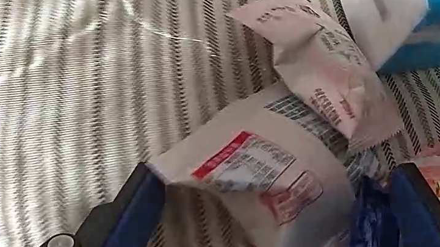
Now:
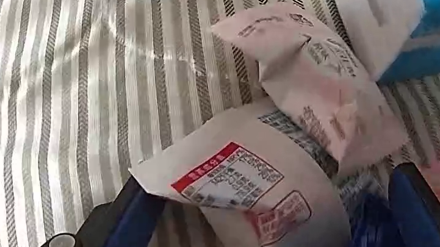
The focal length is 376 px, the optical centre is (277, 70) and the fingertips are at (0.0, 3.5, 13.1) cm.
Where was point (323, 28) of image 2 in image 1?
[330, 21]
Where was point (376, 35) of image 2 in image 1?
[379, 30]
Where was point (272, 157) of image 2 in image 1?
[284, 142]
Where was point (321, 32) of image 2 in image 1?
[329, 23]
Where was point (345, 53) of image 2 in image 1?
[351, 43]
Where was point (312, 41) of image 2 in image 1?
[325, 30]
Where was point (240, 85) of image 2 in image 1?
[250, 68]
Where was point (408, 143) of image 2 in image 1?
[404, 129]
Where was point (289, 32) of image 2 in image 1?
[302, 20]
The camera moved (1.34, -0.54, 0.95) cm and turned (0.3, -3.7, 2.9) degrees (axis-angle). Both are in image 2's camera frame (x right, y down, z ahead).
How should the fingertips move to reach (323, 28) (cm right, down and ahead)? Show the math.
In image 1: (330, 21)
Lens distortion: small
Without the rotation = (330, 21) rotated by (-0.3, 3.7, -2.9) degrees = (352, 19)
Shift in x = 352 - 323 = 29 px
Pixels from centre = 352 - 277 = 75 px
Depth = (focal length * move right - pixels from centre * move ahead) / shift = (376 * 1.34 - 75 * 0.95) / 29 = (503.84 - 71.25) / 29 = 432.59 / 29 = 14.9 cm
Right of the camera = (x - centre x) * depth / focal length = (323 - 277) * 14.9 / 376 = 1.8 cm
Down from the camera = (y - centre y) * depth / focal length = (28 - 70) * 14.9 / 376 = -1.7 cm
Offset = (right, down, depth) - fingertips = (1.8, -1.7, 14.9) - (0.0, 3.5, 13.1) = (1.8, -5.2, 1.8) cm
Would closing now pinch that exact spot? no
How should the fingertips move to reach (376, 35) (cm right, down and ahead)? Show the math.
In image 1: (379, 30)
Lens distortion: small
Without the rotation = (379, 30) rotated by (-0.3, 3.7, -2.9) degrees = (403, 25)
Shift in x = 403 - 376 = 27 px
Pixels from centre = 403 - 277 = 126 px
Depth = (focal length * move right - pixels from centre * move ahead) / shift = (376 * 1.34 - 126 * 0.95) / 27 = (503.84 - 119.7) / 27 = 384.14 / 27 = 14.2 cm
Right of the camera = (x - centre x) * depth / focal length = (376 - 277) * 14.2 / 376 = 3.7 cm
Down from the camera = (y - centre y) * depth / focal length = (35 - 70) * 14.2 / 376 = -1.3 cm
Offset = (right, down, depth) - fingertips = (3.7, -1.3, 14.2) - (0.0, 3.5, 13.1) = (3.7, -4.8, 1.1) cm
Would closing now pinch that exact spot? no
